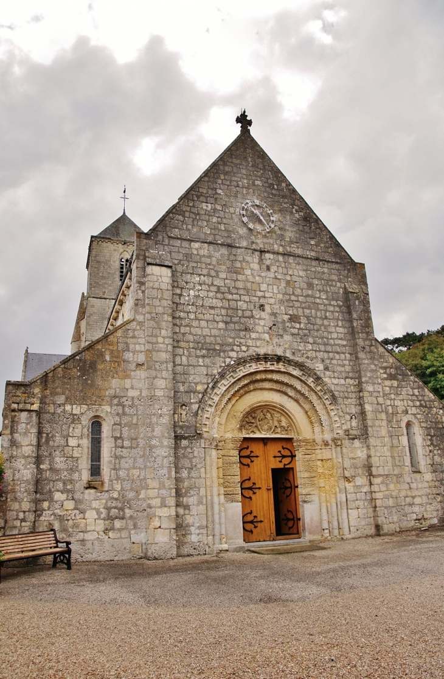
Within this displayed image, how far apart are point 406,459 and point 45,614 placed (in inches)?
425

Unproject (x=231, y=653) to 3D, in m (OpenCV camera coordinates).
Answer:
(0.09, 2.83, 4.44)

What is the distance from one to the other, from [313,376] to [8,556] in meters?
8.16

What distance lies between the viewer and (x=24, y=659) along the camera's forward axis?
14.6ft

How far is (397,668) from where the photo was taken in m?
4.04

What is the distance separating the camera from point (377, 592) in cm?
657

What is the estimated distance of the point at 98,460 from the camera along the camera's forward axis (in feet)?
34.6

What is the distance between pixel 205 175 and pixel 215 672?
11.8m

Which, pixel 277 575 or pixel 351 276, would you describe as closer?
pixel 277 575

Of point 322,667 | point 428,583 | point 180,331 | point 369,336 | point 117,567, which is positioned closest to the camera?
point 322,667

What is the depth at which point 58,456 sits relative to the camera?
10.2 meters

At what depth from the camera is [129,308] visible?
12828 mm

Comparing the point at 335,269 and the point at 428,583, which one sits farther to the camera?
the point at 335,269

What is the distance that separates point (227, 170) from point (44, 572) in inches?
421

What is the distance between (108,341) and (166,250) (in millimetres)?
2792

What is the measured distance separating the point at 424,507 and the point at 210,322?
7931 mm

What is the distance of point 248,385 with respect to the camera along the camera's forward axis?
12.5m

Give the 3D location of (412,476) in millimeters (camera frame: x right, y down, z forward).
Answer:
(5335, 3820, 13781)

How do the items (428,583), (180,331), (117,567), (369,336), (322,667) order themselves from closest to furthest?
(322,667), (428,583), (117,567), (180,331), (369,336)

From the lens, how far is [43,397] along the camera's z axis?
1035 centimetres

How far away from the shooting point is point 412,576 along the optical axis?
7547 mm

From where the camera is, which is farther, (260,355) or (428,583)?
(260,355)

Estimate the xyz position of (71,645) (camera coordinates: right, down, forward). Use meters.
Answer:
(-1.46, 2.95, 4.76)
